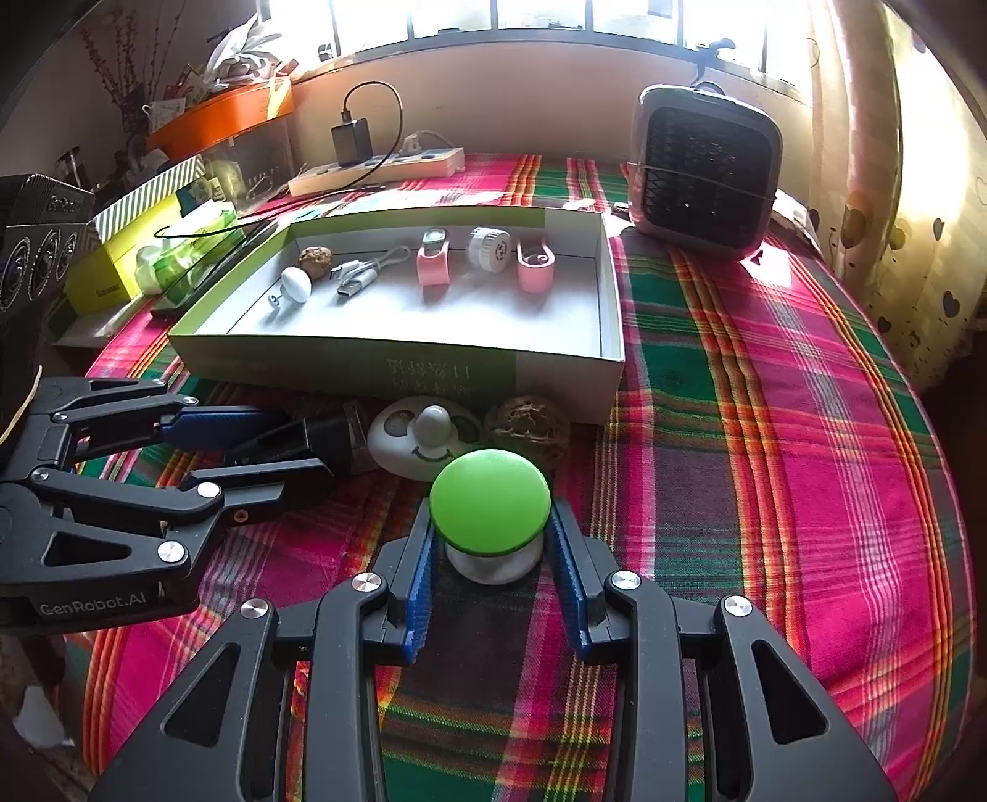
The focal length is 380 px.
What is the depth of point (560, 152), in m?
0.476
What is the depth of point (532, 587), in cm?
11.3
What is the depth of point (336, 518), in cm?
13.1
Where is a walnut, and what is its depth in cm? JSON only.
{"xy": [526, 429], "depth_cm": 12.3}
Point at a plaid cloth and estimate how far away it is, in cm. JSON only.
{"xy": [772, 432], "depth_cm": 14.3}
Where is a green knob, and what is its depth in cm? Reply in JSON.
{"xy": [489, 498], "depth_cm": 10.0}
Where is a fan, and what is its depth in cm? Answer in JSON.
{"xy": [707, 170], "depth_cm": 19.5}
